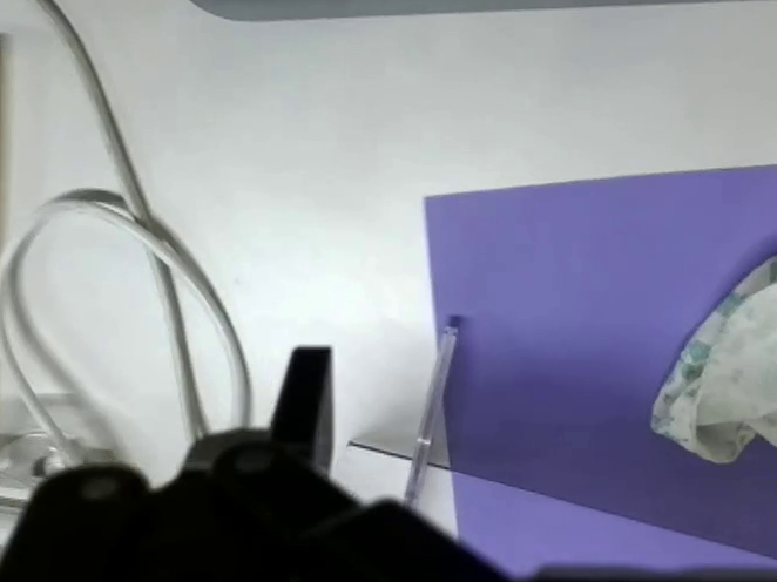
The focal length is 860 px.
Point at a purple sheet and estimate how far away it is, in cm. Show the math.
Pixel: (582, 268)
Edge pixels: (646, 522), (652, 176)
Size in the image = sqrt((652 - 646)^2 + (522 - 176)^2) = 346 px
Real size: about 22.0 cm
Depth = focal length * real size / size in the image = 860 * 22.0 / 346 = 54.7 cm
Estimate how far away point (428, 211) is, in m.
0.52
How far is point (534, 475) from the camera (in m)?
0.55
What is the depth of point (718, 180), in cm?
49.6
